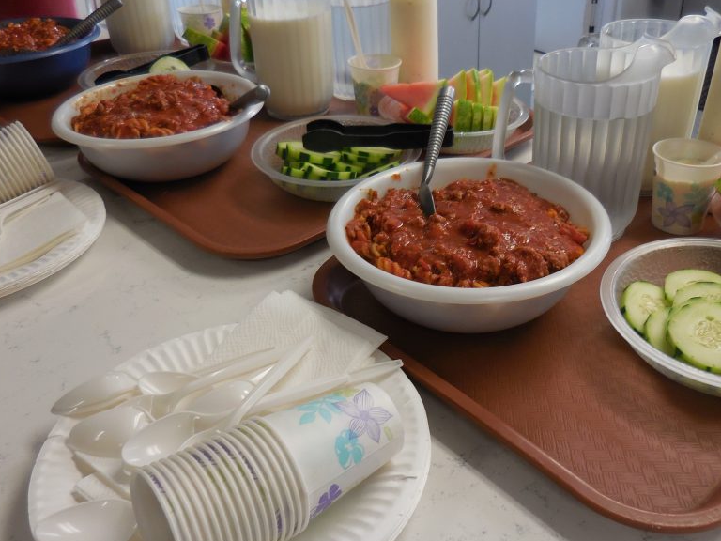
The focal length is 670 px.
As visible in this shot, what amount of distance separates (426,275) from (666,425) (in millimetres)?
287

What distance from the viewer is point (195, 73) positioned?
4.12 ft

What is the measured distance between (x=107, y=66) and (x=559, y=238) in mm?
1209

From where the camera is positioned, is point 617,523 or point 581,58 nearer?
point 617,523

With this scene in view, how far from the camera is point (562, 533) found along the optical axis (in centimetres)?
57

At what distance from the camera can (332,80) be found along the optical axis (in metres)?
1.39

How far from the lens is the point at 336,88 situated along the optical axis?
1501mm

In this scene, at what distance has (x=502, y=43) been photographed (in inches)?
126

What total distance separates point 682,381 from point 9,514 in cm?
66

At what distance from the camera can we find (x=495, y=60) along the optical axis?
3233 mm

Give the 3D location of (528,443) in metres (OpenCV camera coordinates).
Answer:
(0.16, 0.16, 0.63)

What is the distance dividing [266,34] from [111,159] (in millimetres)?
398

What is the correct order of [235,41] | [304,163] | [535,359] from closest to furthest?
[535,359] < [304,163] < [235,41]

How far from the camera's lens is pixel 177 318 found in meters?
0.87

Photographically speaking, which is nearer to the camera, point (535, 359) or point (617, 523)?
point (617, 523)

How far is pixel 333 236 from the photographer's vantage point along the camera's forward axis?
78 cm

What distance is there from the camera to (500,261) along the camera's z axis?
28.8 inches

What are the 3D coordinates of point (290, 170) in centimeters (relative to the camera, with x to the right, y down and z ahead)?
(-11, -16, 104)

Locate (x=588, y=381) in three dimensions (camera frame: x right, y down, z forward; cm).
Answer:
(24, 12, 70)

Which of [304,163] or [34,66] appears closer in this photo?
[304,163]

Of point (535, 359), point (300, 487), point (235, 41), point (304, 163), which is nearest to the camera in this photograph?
point (300, 487)

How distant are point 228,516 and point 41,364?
44 centimetres

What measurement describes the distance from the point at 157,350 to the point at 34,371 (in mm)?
183
